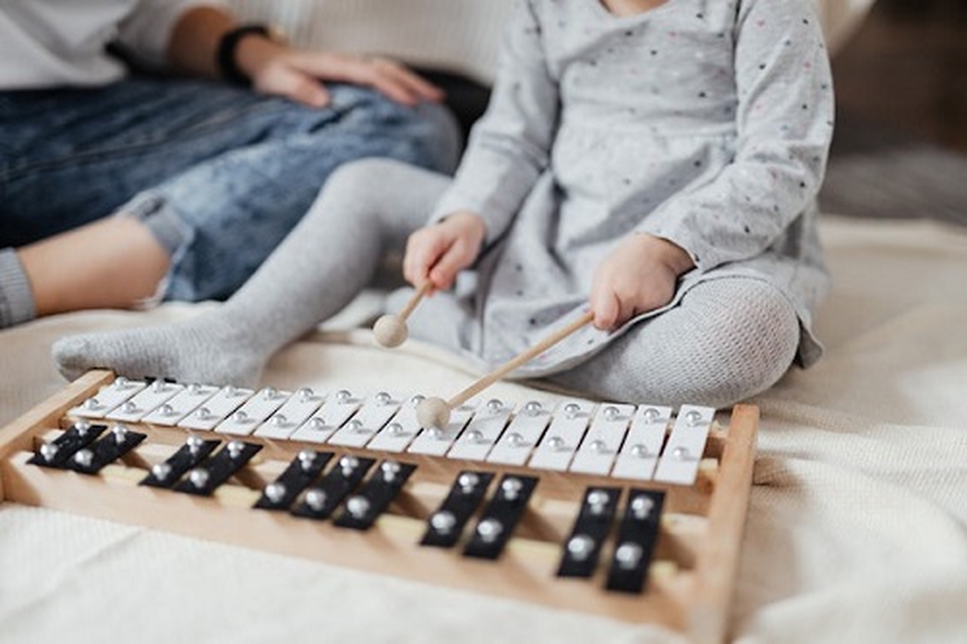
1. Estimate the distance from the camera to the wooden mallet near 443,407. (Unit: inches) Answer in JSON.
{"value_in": 42.0}
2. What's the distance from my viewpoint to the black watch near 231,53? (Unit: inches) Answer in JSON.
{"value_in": 65.1}
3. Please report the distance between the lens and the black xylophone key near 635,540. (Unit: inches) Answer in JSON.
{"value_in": 38.0}
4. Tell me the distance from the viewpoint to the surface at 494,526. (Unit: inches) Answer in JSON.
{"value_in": 38.6}
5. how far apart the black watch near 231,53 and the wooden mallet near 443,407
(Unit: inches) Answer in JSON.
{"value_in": 27.3}
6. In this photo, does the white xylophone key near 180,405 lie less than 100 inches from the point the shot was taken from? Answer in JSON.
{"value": true}
